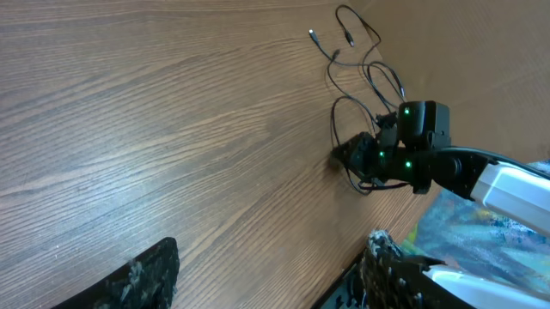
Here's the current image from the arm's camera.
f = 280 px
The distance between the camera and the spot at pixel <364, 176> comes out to 52 centimeters.
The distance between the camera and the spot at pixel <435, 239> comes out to 102 centimeters.
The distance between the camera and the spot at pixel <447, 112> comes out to 42 centimeters.
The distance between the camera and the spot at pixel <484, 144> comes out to 77 centimeters.
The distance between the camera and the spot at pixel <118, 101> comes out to 41 centimeters.
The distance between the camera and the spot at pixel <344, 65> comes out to 75 centimeters.
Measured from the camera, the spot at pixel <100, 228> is 35 centimeters away.
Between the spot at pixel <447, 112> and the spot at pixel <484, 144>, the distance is 48 centimeters.
